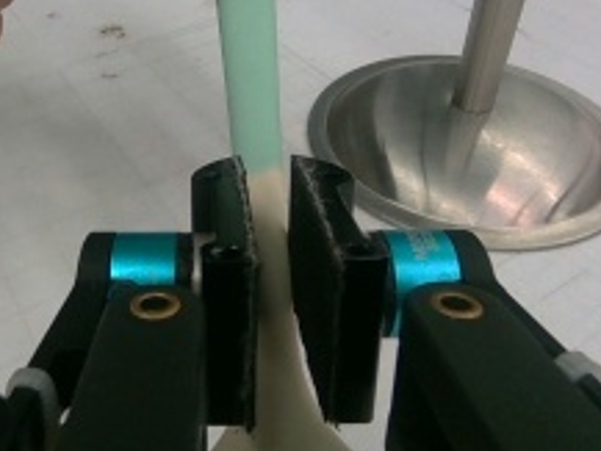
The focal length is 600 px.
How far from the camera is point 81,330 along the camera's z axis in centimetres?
7.0

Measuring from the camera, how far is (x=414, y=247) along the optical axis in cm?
8.2

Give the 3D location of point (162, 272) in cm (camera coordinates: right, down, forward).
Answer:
(-1.8, 0.6, 7.7)

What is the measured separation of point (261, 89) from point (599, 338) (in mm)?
170

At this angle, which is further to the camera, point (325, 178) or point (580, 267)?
point (580, 267)

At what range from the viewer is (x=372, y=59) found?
1.163ft

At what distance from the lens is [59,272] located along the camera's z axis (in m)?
0.228

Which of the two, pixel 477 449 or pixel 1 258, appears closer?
pixel 477 449

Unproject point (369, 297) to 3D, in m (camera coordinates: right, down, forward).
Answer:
(0.008, 0.009, 0.078)

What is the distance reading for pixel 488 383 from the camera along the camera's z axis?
0.059 metres

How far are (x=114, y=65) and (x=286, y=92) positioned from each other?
0.106 m

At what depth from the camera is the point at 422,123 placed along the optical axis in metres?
0.293

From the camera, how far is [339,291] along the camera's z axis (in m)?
0.077

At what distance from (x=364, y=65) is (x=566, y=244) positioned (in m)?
0.153

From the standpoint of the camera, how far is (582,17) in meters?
0.401

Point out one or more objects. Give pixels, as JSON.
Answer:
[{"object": "utensil", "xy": [250, 84]}]
